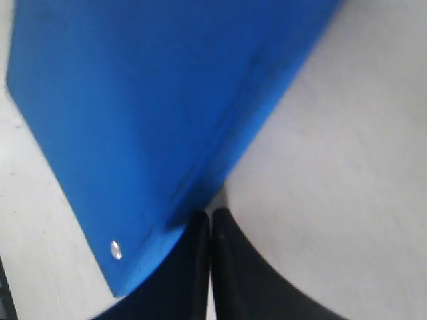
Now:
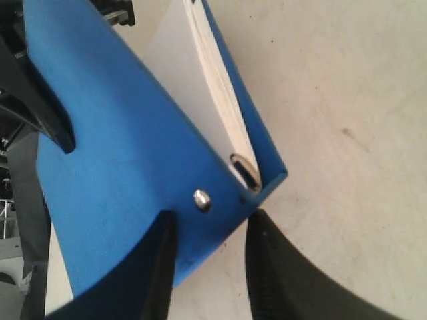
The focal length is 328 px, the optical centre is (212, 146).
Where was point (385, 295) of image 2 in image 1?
[357, 159]
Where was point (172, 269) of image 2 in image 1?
on the gripper
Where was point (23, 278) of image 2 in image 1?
out of view
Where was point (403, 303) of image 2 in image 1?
[380, 164]
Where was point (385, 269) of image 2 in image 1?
[356, 128]
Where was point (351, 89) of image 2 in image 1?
out of view
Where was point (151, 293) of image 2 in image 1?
on the gripper
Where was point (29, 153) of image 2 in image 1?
out of view
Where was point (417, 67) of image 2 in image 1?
out of view
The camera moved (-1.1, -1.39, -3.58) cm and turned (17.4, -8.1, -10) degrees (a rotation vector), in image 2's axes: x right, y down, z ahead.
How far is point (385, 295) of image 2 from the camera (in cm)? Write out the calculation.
Match in image 1: (357, 159)
Lens distortion: small
Corrected for the turn = (357, 159) rotated by (-17.4, 8.1, 10) degrees = (416, 303)
Disparity in x = 416 - 385 = 31 px
Pixels from centre = 416 - 212 = 204 px
Depth = (focal length × move right - pixels from centre × move ahead) / disparity = (328 × (-1.1) - 204 × (-3.58)) / 31 = (-360.8 - (-730.32)) / 31 = 369.52 / 31 = 11.9 cm
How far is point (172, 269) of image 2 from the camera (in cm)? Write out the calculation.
Match in image 1: it moves with the camera, so can't triangulate
Estimated depth ≈ 9.8 cm
